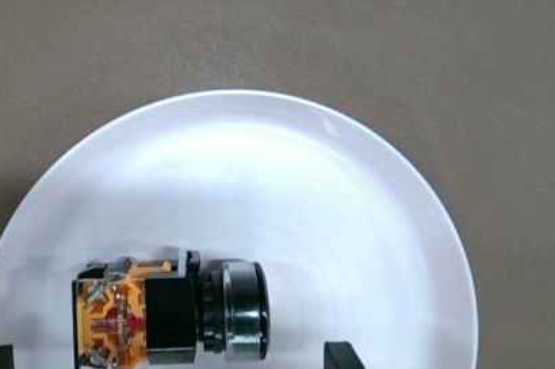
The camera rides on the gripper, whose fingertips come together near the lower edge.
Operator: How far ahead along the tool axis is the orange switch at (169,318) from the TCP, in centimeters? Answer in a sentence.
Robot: The orange switch at (169,318) lies ahead of the gripper tips, along the gripper axis, by 1.6 centimeters.
